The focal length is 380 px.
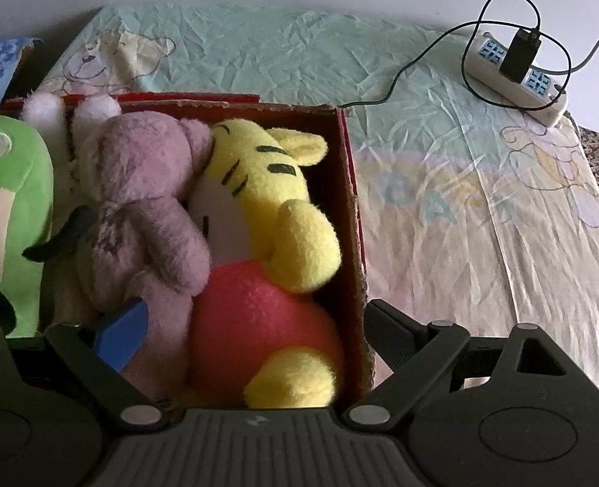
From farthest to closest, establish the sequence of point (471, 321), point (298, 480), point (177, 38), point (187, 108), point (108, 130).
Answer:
point (177, 38) → point (471, 321) → point (187, 108) → point (108, 130) → point (298, 480)

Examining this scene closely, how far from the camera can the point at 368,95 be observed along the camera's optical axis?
1.440 ft

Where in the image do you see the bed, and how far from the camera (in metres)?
(441, 192), 0.379 metres

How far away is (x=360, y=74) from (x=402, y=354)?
432 millimetres

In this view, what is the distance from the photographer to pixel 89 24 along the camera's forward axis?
47.1 cm

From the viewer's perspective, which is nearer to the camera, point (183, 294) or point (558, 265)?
point (183, 294)

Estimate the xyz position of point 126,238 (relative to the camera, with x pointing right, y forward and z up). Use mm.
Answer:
(-81, 172, 1)

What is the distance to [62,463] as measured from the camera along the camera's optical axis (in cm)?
4.1

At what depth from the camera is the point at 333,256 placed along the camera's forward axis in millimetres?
178

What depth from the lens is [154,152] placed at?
171 millimetres

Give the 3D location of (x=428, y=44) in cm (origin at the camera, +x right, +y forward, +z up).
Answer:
(20.3, 51.4, 29.3)

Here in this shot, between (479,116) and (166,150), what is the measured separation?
42.2 centimetres

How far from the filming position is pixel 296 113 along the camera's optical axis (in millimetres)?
232

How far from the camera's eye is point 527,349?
0.082 meters

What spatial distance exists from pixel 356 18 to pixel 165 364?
56.3 centimetres

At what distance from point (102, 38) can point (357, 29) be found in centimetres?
37.7

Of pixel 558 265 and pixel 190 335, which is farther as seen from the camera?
pixel 558 265

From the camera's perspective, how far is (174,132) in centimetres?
18.2
